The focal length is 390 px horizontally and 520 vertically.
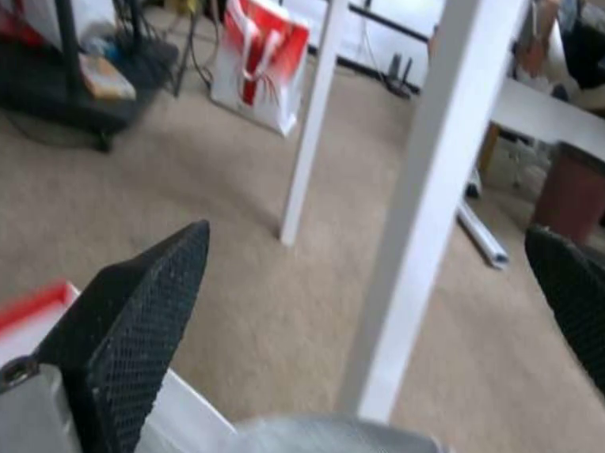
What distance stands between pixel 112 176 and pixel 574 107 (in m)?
1.435

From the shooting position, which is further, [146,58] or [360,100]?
[360,100]

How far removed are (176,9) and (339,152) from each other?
141.3 centimetres

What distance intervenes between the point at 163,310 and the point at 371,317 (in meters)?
0.201

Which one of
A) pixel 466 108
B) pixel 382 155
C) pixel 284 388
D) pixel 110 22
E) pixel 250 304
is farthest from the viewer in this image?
pixel 382 155

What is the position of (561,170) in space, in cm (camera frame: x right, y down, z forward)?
(90.2, -14.6, 127.2)

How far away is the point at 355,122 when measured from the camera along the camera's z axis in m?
1.776

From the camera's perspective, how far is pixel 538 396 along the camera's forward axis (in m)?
0.684

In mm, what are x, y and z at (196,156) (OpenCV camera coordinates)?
(-276, -136, 1036)

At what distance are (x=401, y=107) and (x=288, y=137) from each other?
126.4 centimetres

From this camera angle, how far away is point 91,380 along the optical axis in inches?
2.52

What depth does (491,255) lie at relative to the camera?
1073 mm

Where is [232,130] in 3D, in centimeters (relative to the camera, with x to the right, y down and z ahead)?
(-22.2, -23.0, 124.9)

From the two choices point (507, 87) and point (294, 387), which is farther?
point (507, 87)

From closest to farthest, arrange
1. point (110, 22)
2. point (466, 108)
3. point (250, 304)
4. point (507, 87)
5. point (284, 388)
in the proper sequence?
point (466, 108), point (284, 388), point (250, 304), point (110, 22), point (507, 87)

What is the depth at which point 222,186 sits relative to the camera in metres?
0.962

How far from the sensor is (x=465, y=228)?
120.1 centimetres

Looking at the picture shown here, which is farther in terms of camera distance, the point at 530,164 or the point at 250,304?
the point at 530,164

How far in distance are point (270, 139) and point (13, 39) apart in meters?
0.694

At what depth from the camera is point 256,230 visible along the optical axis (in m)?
0.857

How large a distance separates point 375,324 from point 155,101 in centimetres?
113.9

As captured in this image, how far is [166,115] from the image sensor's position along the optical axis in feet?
3.874

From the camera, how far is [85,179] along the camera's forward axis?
814 millimetres
